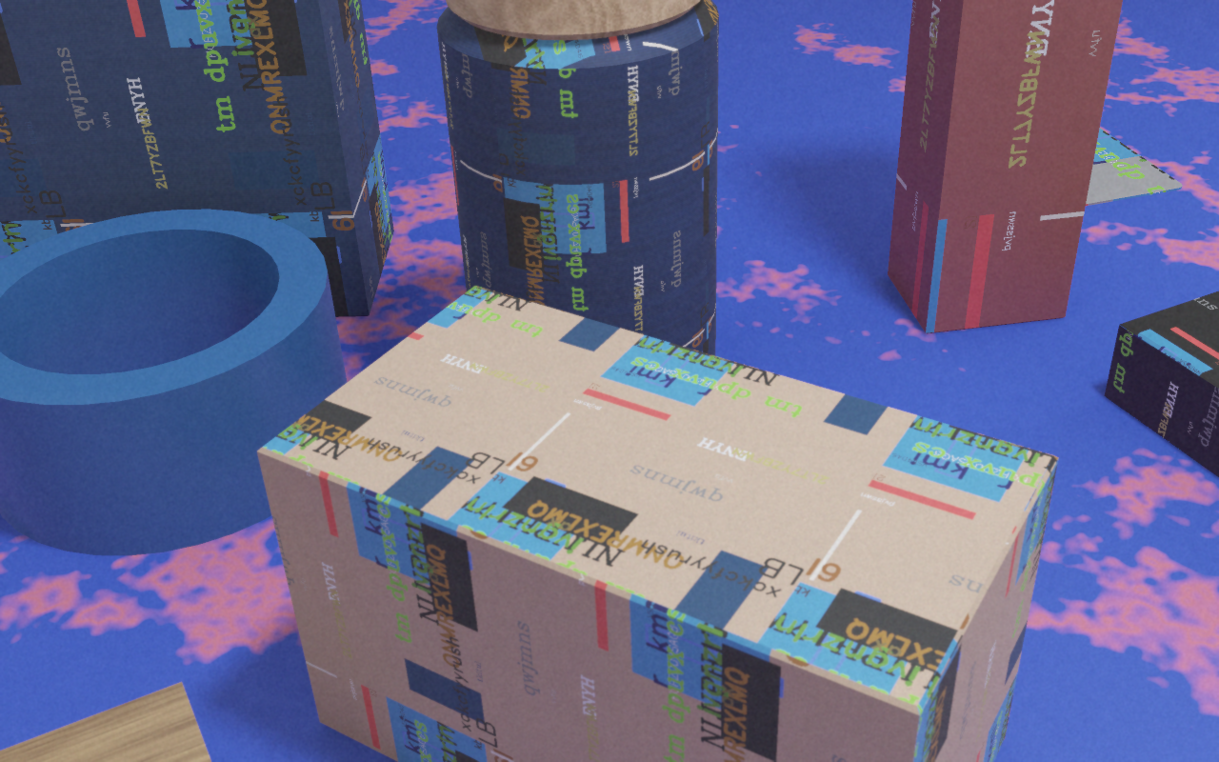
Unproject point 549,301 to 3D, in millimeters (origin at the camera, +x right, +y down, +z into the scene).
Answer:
(-15, -20, 344)

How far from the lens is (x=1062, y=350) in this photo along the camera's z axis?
0.411 meters

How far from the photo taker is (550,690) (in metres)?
0.243

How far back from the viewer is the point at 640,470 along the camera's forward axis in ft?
0.804

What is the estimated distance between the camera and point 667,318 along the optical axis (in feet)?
1.158

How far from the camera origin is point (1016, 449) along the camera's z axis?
24.6cm

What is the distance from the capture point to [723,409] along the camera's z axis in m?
0.260

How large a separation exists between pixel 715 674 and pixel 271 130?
254 millimetres

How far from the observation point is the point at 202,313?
41.0 cm

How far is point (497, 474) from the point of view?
245 millimetres

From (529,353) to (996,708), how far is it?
0.384 feet

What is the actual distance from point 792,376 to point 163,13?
0.211 meters

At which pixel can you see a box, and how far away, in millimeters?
(647,555), 226 millimeters

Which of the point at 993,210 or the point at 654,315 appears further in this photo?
the point at 993,210

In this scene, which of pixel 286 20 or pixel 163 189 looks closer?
pixel 286 20

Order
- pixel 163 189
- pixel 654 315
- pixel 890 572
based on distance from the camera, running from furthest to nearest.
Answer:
pixel 163 189, pixel 654 315, pixel 890 572

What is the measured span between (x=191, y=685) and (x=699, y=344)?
0.514ft

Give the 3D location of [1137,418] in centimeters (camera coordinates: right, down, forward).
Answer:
(14.9, 1.1, 37.9)
